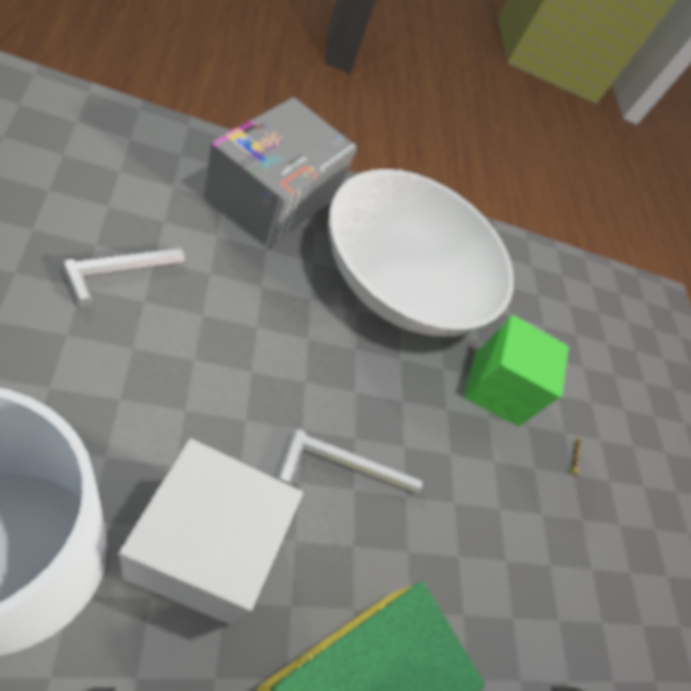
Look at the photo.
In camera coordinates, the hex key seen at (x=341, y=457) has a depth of 11.8 inches.
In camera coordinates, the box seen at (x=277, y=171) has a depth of 14.1 inches.
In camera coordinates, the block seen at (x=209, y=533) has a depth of 8.1 inches.
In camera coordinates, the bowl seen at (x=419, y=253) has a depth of 16.9 inches.
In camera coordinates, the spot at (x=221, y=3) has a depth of 87.9 inches.
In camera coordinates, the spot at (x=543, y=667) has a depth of 10.7 inches.
